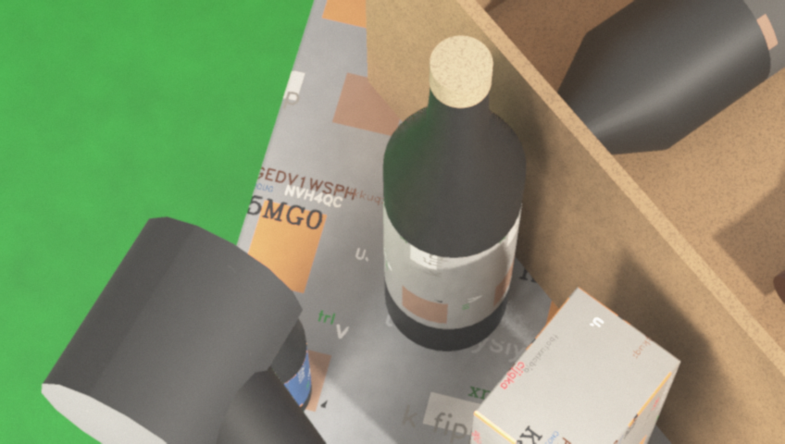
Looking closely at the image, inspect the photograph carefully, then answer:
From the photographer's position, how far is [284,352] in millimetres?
1077

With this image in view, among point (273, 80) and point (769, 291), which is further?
point (273, 80)

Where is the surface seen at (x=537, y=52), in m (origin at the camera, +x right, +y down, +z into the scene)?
(0.094, -0.110, 1.261)

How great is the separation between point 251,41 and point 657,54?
1159 millimetres

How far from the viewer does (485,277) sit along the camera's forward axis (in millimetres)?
1083

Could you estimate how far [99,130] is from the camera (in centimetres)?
222.2

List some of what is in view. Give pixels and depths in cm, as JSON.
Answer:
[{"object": "bottle", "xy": [671, 67], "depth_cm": 116.1}]

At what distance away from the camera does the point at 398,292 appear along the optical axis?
113.0 centimetres

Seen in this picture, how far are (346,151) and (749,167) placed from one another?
10.05 inches

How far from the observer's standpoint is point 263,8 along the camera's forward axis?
2285 millimetres

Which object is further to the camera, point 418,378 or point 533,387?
point 418,378

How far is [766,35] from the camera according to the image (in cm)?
118.0

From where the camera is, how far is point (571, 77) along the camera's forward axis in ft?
3.880

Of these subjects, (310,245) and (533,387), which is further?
(310,245)

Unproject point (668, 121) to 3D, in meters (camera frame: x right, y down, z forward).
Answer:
(0.166, -0.061, 1.169)

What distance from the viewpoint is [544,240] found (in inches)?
44.78

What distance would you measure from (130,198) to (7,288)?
6.65 inches

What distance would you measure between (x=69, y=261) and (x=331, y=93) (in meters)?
0.969
